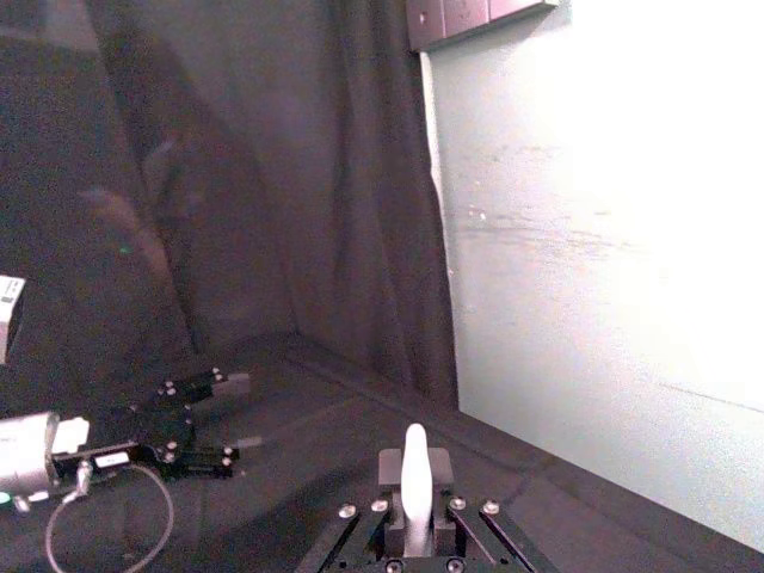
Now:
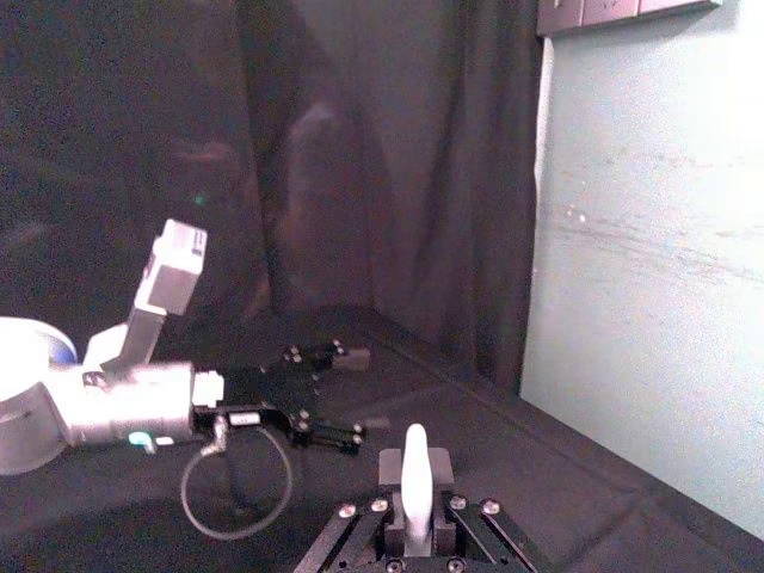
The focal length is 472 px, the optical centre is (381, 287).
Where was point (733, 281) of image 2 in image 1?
[617, 255]
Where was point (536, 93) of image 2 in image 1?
[421, 103]
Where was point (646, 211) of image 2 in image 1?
[534, 201]
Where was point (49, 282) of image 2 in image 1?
out of view
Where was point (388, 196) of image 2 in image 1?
[294, 219]
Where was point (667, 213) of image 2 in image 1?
[552, 199]
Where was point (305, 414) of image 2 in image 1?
[172, 445]
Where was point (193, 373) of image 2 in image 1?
[57, 421]
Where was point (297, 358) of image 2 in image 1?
[171, 391]
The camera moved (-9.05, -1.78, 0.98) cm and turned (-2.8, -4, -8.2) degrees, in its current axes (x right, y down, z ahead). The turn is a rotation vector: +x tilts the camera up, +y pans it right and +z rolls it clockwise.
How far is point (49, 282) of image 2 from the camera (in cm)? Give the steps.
Match in image 1: out of view, so can't triangulate
Estimated depth ~ 70.2 cm
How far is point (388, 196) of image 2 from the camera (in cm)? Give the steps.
Match in image 1: (294, 219)
Lens distortion: small
Without the rotation = (294, 219) rotated by (2.8, 4, 8.2) degrees = (339, 187)
Parallax in x = 339 - 388 = -49 px
Pixels from centre = 339 - 381 = -42 px
Depth = (focal length * move right - pixels from centre * move ahead) / parallax = (472 * (-9.05) - (-42) * 0.98) / (-49) = (-4271.6 - (-41.16)) / (-49) = -4230.44 / (-49) = 86.3 cm
